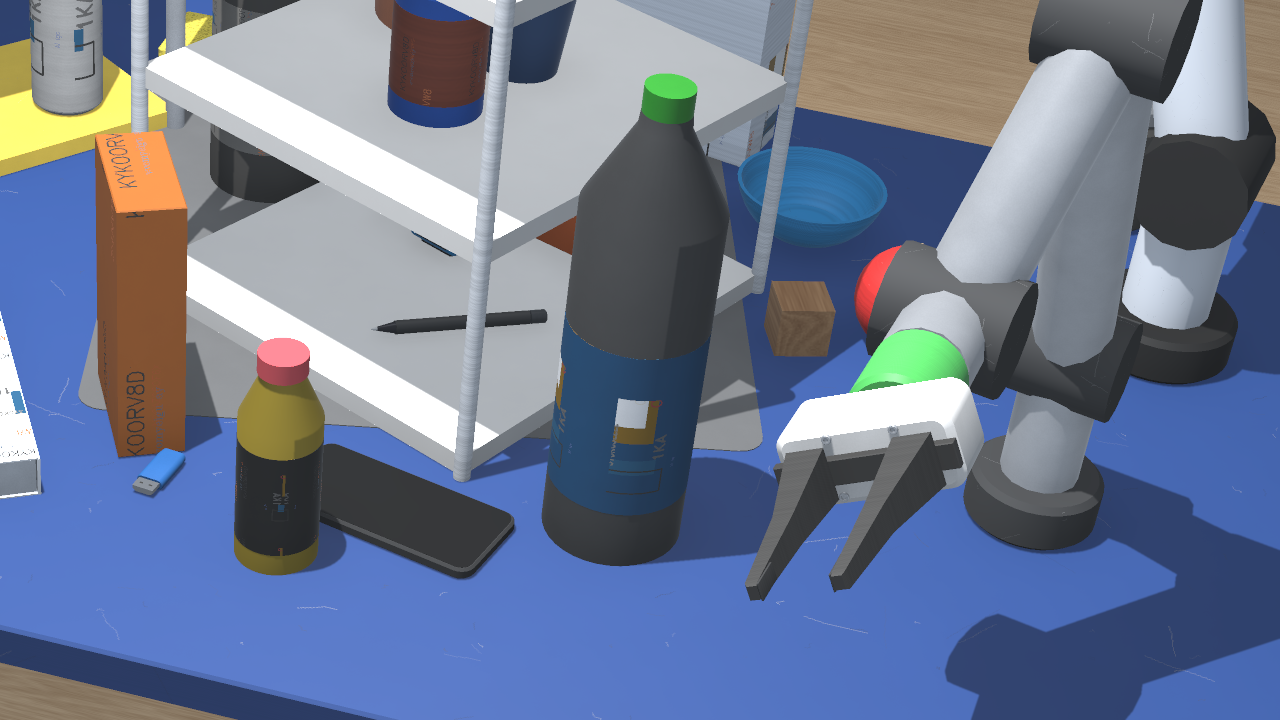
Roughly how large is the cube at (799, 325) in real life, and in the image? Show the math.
Real size ≈ 5.3 cm
Endpoints: (798, 355), (801, 281)
Apparent size = √((801 − 798)² + (355 − 281)²) = 74 px
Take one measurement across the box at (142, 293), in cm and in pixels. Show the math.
Real size ≈ 20.2 cm
Endpoints: (140, 132), (144, 454)
Apparent size = √((144 − 140)² + (454 − 132)²) = 322 px
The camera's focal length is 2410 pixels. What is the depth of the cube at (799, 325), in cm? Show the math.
Distance from the camera = focal length × real size / apparent size = 2410 × 5.3 / 74 = 172.6 cm
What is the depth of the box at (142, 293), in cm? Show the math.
Distance from the camera = focal length × real size / apparent size = 2410 × 20.2 / 322 = 151.2 cm
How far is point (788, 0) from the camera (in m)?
1.876
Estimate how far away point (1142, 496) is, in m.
1.611
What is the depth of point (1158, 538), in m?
1.574
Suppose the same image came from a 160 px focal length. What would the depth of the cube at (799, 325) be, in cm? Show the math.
Distance from the camera = focal length × real size / apparent size = 160 × 5.3 / 74 = 11.5 cm
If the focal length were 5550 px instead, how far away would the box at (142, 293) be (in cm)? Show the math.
Distance from the camera = focal length × real size / apparent size = 5550 × 20.2 / 322 = 348.2 cm
